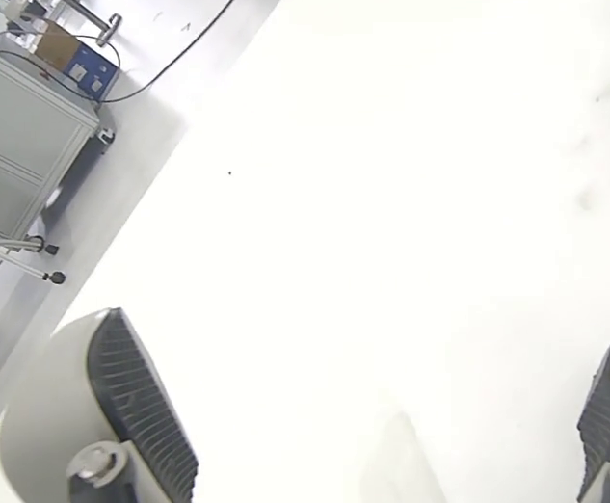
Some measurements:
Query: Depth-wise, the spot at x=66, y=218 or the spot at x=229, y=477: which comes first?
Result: spot at x=229, y=477
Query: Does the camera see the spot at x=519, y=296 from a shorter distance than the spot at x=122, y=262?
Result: Yes.
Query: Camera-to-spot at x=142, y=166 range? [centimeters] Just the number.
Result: 259.9
